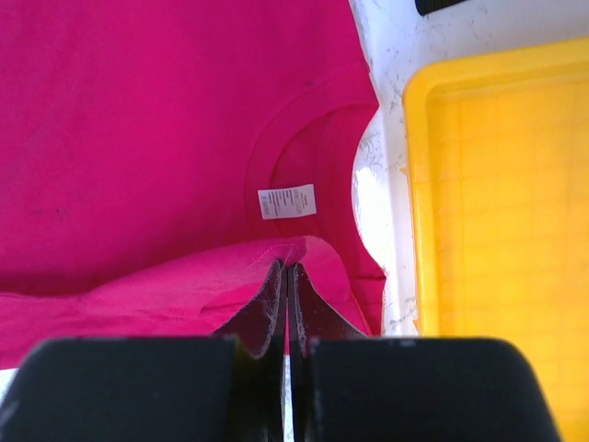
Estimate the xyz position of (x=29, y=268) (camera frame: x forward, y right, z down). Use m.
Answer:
(0.320, -0.236, 0.042)

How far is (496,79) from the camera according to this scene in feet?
0.660

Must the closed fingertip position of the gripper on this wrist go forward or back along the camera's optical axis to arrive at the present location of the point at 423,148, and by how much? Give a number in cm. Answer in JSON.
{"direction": "forward", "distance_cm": 5.7}

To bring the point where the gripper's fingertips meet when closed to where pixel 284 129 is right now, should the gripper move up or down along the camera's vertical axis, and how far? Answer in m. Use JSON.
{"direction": "up", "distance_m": 0.089}

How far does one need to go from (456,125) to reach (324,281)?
0.488 feet

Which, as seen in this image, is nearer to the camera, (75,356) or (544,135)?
(75,356)

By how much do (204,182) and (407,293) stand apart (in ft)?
0.613

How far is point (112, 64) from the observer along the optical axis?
26.2 cm

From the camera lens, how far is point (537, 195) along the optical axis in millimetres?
263

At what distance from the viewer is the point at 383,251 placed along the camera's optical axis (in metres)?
0.288

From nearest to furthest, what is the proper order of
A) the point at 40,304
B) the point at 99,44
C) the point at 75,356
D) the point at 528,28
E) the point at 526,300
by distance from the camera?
the point at 75,356
the point at 528,28
the point at 99,44
the point at 526,300
the point at 40,304

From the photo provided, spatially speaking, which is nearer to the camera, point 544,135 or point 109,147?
point 544,135

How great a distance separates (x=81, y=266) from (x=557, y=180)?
38.8 cm

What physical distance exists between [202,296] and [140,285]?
5.3 cm

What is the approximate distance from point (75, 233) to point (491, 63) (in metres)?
0.327

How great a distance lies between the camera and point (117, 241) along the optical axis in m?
0.303

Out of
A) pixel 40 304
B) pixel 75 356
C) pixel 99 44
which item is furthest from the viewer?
pixel 40 304

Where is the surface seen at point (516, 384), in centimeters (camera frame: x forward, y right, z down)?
(3.2, 2.0, 1.5)

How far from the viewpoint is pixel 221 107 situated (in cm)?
26.4

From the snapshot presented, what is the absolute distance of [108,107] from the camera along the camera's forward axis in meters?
0.272

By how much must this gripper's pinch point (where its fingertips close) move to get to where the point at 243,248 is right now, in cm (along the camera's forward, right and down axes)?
(12.6, -3.6, -0.1)

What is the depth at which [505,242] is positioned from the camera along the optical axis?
0.901 ft

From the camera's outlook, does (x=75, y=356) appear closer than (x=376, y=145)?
Yes

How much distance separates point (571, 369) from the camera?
0.982 ft

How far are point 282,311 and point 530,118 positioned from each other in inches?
9.72

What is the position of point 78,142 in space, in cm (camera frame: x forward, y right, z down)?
(28.2, -17.0, -6.3)

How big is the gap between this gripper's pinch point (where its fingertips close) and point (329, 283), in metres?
0.138
